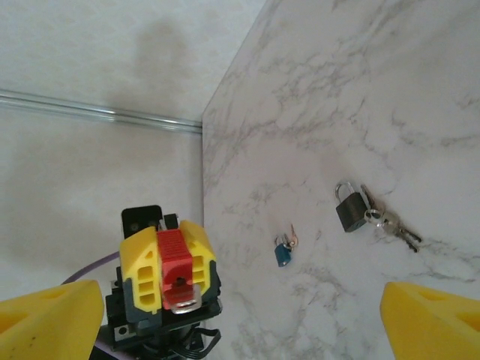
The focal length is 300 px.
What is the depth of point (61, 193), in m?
0.73
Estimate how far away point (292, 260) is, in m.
0.39
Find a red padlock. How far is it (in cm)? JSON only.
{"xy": [174, 259], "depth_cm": 19.5}
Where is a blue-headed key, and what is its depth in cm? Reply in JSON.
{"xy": [284, 251], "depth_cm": 39.7}
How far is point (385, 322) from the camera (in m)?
0.09
